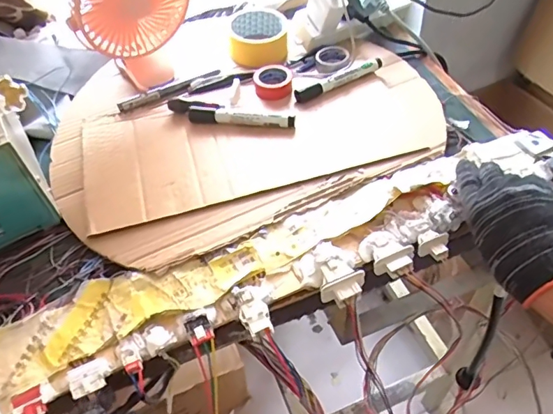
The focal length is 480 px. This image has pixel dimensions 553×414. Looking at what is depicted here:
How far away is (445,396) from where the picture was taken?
1101 mm

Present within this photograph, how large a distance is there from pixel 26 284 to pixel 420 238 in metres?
0.40

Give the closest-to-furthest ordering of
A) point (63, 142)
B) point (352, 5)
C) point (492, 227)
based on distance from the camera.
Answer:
point (492, 227), point (63, 142), point (352, 5)

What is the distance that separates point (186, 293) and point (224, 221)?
0.09 meters

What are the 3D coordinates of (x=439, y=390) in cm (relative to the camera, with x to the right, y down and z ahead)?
(37.2, 41.9, 109.7)

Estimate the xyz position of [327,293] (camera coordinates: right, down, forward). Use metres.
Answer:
(0.046, 0.078, 0.430)

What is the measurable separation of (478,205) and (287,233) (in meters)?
0.18

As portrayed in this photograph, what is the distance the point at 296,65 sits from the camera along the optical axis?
0.69 metres

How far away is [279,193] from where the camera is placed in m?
0.52

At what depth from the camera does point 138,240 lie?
1.617 ft

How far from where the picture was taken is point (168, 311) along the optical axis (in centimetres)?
44.0

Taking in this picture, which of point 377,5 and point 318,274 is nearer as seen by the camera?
point 318,274

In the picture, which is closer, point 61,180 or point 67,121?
point 61,180

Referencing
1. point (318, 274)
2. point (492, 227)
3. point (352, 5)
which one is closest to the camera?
point (492, 227)

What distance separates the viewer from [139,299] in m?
0.45

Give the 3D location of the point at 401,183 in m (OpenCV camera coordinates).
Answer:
(0.132, -0.025, 0.506)

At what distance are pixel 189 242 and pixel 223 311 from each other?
8.7cm

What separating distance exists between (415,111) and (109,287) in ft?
1.35

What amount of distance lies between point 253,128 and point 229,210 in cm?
12.7

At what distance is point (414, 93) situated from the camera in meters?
0.61

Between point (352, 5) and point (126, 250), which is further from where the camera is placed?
point (352, 5)

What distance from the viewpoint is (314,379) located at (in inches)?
40.48

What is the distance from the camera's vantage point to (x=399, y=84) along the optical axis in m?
0.62
